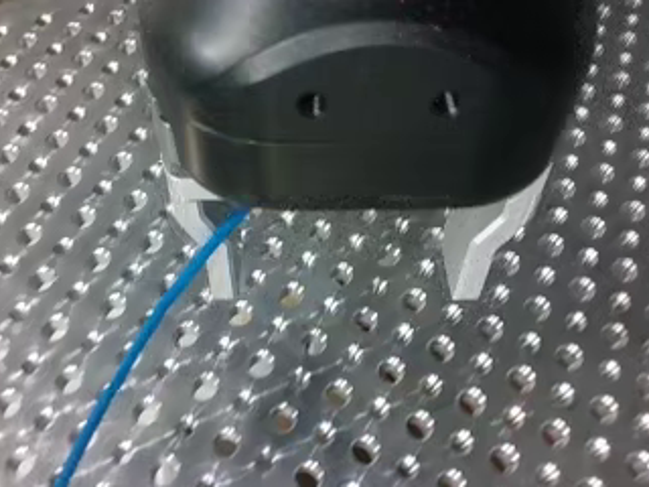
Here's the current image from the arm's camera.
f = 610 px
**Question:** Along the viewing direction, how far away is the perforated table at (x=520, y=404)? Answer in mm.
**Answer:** Around 209 mm.

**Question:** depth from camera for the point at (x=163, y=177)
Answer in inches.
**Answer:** The depth is 9.6 in.

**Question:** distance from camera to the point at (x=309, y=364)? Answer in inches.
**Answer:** Maybe 8.3 in.

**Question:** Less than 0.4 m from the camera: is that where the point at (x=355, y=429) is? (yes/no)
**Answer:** Yes.

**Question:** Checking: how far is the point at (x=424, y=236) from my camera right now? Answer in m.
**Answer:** The depth is 0.239 m.

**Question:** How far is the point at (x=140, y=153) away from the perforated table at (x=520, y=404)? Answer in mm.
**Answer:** I get 171 mm.

